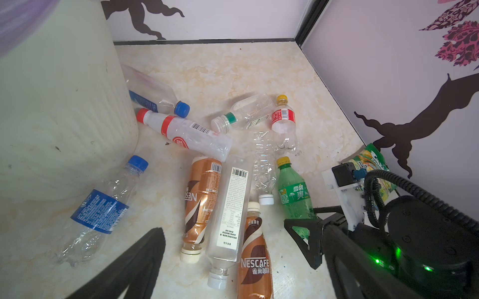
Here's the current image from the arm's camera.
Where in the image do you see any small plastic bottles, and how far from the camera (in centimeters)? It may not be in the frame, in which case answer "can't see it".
<191, 134>, 32.9 cm

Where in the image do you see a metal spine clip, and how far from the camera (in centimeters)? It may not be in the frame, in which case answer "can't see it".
can't see it

